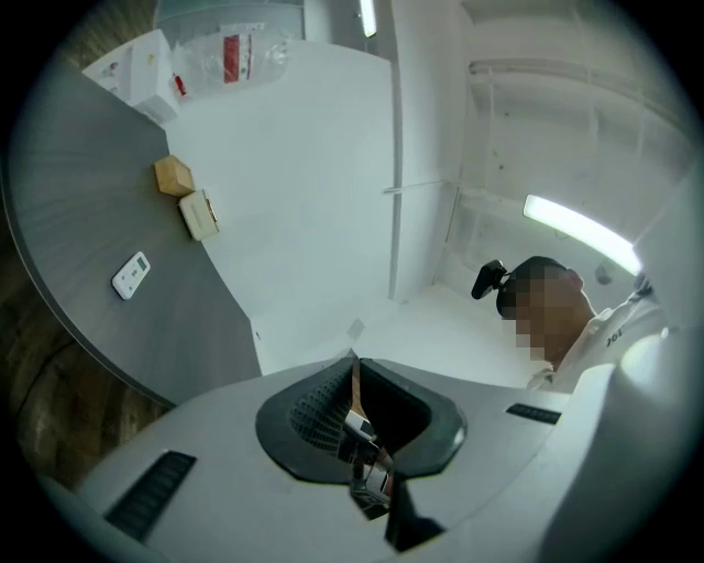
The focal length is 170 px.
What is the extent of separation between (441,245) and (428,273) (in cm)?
41.7

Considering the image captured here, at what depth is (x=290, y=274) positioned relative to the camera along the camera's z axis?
1095mm

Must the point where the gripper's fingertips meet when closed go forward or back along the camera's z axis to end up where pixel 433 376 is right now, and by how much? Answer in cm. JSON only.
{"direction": "back", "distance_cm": 3.5}

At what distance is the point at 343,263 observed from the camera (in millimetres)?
1322

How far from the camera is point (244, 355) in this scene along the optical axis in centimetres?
65.9

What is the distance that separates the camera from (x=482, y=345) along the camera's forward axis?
1.615 metres

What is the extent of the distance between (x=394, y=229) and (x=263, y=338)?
1454 mm

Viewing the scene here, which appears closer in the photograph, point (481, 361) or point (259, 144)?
point (259, 144)

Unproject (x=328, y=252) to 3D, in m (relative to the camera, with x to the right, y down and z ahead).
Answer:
(-0.192, -0.192, 1.184)

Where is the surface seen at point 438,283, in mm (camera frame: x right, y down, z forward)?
(1322, 69, 2471)

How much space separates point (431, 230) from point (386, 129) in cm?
116.2

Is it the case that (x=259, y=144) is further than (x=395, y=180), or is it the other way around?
(x=395, y=180)

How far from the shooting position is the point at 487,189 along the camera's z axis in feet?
4.856

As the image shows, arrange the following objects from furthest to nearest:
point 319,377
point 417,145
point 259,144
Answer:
point 417,145 → point 259,144 → point 319,377

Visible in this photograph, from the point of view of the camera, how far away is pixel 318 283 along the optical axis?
4.168 ft

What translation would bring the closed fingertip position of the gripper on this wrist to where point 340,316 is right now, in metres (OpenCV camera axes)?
(-0.152, 0.321, 1.524)

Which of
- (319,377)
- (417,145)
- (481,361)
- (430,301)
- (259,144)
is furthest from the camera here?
(430,301)

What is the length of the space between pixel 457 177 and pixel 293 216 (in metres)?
1.856

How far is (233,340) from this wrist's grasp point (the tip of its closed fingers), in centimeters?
78.4

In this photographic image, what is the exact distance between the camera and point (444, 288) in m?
2.363

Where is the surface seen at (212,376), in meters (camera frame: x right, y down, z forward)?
(-0.403, 0.279, 0.346)

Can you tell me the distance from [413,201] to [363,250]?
63.0 centimetres

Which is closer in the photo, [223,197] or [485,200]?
[223,197]

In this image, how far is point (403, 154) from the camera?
1043mm

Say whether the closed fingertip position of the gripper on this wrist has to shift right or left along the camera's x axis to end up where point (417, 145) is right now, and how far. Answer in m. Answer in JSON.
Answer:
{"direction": "right", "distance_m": 0.491}

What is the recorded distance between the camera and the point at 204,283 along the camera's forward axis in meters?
0.566

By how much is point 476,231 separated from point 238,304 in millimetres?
2555
